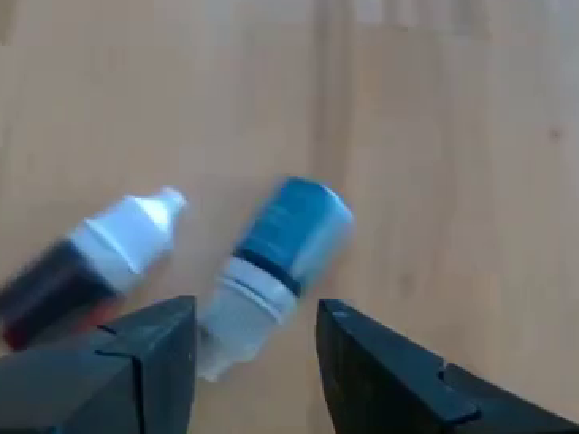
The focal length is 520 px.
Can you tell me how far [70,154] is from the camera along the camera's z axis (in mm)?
128

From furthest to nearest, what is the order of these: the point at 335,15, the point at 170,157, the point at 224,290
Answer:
the point at 335,15
the point at 170,157
the point at 224,290

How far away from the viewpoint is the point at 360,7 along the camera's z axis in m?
0.155

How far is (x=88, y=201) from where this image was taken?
0.411ft

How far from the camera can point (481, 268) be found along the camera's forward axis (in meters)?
0.138

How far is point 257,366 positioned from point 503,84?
105mm

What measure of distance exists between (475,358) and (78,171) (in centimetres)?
10.9

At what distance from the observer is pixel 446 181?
0.144m

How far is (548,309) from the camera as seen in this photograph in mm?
138

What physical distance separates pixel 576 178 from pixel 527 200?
0.016 metres

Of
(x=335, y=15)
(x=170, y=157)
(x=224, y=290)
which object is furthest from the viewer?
(x=335, y=15)

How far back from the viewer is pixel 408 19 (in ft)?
0.514

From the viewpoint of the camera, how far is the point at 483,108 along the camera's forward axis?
15.2 cm

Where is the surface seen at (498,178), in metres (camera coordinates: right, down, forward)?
(0.055, -0.010, 0.147)

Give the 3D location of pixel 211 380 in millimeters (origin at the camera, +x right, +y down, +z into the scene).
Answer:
(-18, 38, 117)

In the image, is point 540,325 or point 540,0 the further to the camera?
point 540,0

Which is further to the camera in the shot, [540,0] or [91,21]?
[540,0]

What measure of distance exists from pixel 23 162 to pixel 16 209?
1.3 cm

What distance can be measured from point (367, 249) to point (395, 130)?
0.035 metres

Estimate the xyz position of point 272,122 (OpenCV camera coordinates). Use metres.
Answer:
(-0.005, -0.025, 0.140)

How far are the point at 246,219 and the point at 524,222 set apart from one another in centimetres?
7.3

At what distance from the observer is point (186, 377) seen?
0.284 ft
